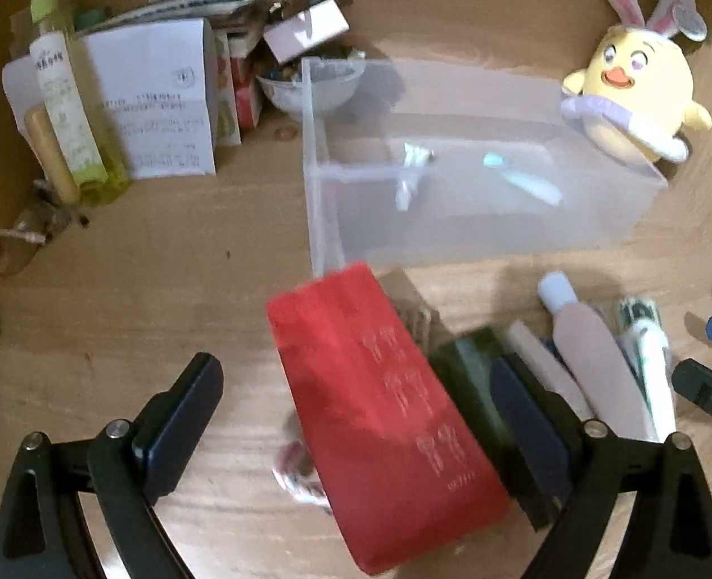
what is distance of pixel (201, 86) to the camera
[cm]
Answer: About 19.5cm.
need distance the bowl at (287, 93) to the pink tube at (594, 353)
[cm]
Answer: About 30.0cm.
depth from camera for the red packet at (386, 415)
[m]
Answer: About 0.119m.
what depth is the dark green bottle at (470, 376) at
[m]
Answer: About 0.129m.
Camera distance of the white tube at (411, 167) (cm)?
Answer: About 14.4cm.
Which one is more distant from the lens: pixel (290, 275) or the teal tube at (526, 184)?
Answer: Pixel (290, 275).
